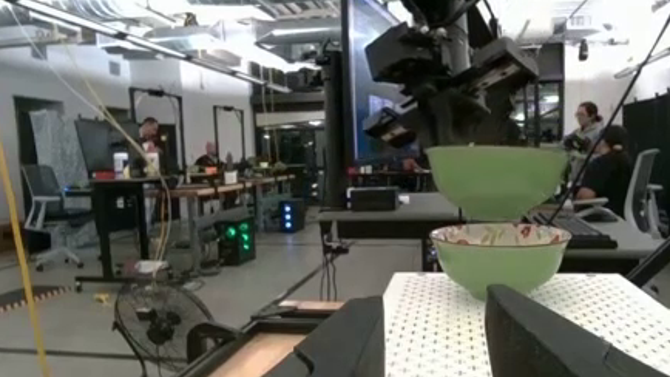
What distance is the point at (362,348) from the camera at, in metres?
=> 0.075
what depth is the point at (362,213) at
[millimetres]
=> 1222
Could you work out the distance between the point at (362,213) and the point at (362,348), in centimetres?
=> 115.0
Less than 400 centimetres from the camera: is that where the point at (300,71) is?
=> Nope.
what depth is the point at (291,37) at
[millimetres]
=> 5751
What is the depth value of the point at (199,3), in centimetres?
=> 499.4
